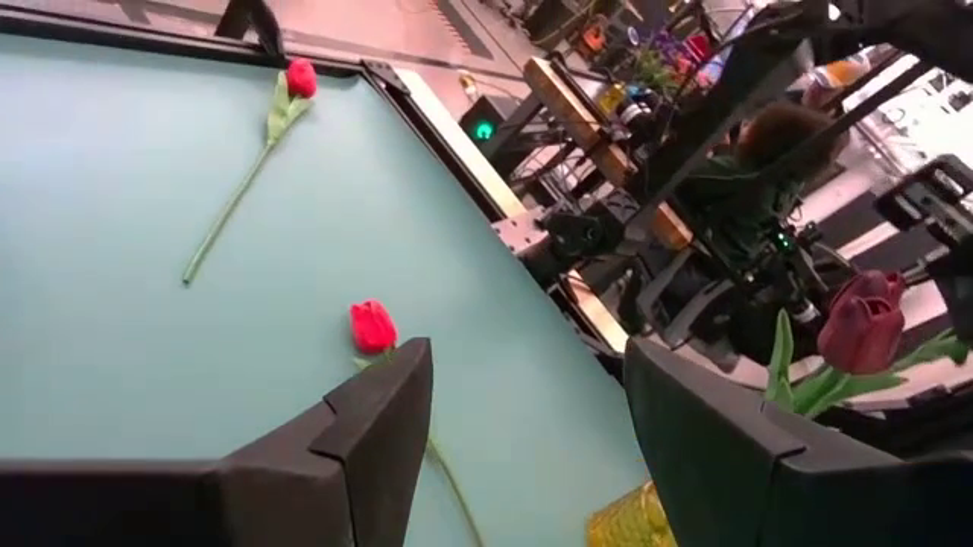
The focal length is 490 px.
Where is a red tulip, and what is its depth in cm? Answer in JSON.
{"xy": [373, 325], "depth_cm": 40.5}
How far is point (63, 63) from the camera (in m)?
0.382
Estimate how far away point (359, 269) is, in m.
0.462
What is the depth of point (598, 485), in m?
0.504
